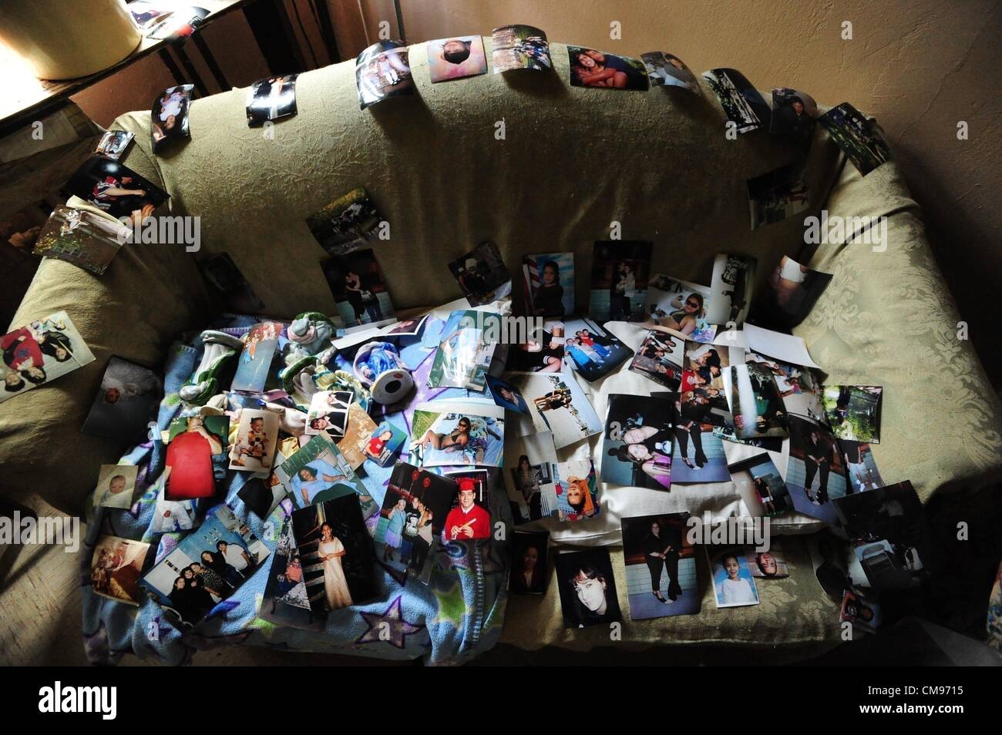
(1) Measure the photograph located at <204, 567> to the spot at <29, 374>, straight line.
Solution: 32.8 cm
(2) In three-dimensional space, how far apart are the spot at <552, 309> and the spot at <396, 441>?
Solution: 34.4 cm
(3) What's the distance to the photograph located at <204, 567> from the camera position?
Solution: 81.8 cm
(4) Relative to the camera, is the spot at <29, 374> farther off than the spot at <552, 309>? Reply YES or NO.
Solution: NO
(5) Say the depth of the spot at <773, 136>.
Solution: 94.0 cm
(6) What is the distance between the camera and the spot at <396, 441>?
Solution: 90.3 cm
